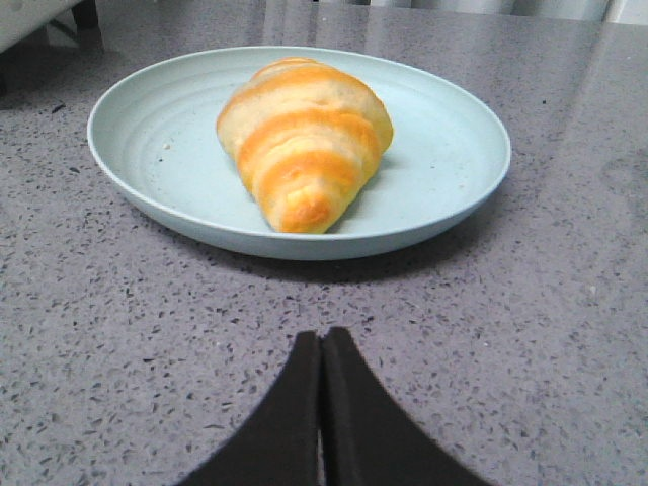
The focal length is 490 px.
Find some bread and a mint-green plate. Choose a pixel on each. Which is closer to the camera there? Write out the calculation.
Bread: at (304, 137), depth ≈ 21.6 cm
Mint-green plate: at (446, 172), depth ≈ 26.1 cm
Compare the depths: 21.6 < 26.1
Answer: bread
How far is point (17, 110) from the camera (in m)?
0.29
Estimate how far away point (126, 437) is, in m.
0.14
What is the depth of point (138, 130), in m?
0.26
